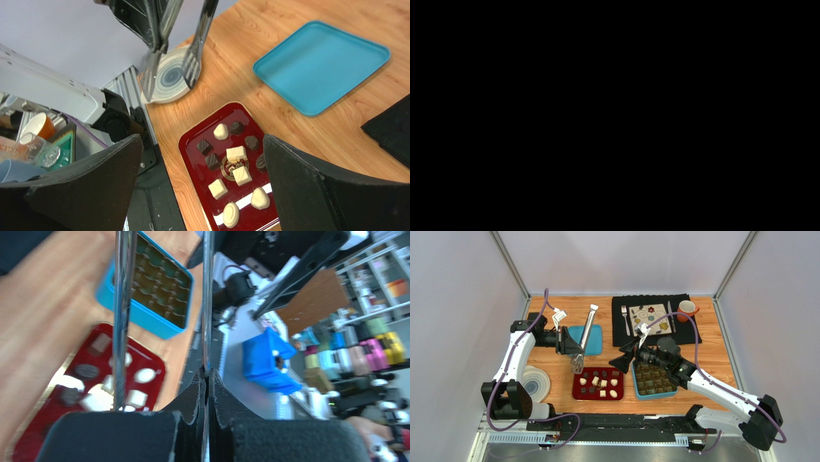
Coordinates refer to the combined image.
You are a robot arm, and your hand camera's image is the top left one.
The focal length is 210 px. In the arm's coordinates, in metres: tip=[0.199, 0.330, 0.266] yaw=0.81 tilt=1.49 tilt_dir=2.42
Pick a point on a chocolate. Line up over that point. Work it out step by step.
Chocolate: at (242, 175)
Spot straight below the gripper: (262, 201)
Offset right in the image ≈ -0.028 m
Offset up in the image ≈ 0.044 m
Image right, in the arm's axes = (cos(yaw), sin(yaw)) = (cos(0.81), sin(0.81)) = (0.689, 0.724)
Image up, in the arm's axes = (-sin(yaw), cos(yaw)) = (-0.724, 0.689)
Move = offset right · image right + offset up · image up = -0.028 · (0.689, 0.724) + 0.044 · (-0.724, 0.689) = (-0.051, 0.010) m
Goal = tip + move = (0.199, 0.330) + (-0.051, 0.010) = (0.148, 0.340) m
Length of the move = √((-0.051)² + 0.010²) = 0.052 m
Already lined up (within 0.02 m)? 0.052 ≥ 0.02, so no
